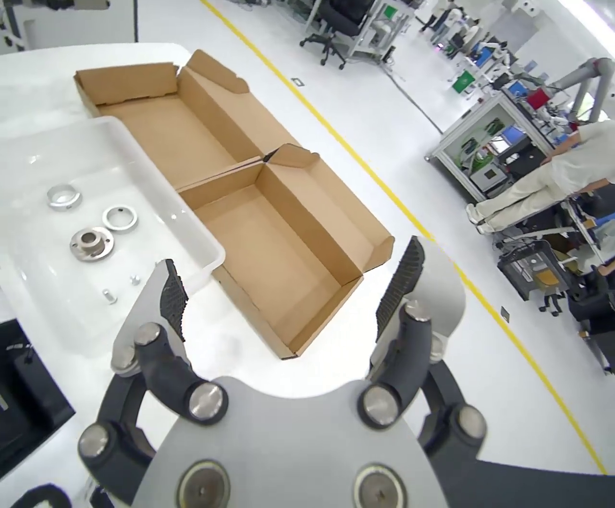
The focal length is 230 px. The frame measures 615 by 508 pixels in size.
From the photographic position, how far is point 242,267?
1.415 feet

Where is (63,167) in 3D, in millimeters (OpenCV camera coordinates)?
(-388, -133, 371)

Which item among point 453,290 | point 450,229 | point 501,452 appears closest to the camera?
point 453,290

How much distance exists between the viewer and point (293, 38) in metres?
2.806

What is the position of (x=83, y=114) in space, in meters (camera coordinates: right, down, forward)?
(-0.420, -0.261, 0.437)

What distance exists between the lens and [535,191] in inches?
81.32

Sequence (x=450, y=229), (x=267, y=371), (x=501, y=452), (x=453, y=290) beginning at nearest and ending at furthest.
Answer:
(x=453, y=290) < (x=267, y=371) < (x=501, y=452) < (x=450, y=229)

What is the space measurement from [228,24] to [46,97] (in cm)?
280.9

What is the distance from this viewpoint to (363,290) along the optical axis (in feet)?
1.739

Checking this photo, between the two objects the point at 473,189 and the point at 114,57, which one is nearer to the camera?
the point at 114,57

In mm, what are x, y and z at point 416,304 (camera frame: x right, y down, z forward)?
(43, 21, 81)

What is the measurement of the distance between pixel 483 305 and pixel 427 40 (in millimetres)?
6415

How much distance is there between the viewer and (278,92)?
2.087 m

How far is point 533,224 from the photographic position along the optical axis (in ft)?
8.129

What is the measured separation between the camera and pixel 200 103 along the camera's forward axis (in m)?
0.540

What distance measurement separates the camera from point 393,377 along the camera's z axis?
6.5cm

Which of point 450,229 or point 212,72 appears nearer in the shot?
point 212,72

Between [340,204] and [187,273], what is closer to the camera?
[187,273]

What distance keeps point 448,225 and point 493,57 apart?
17.044 feet

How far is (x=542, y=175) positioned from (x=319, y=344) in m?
2.835

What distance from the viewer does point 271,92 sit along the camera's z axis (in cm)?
203.0

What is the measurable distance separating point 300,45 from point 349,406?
3.716 m

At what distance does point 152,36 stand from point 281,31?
169.9cm
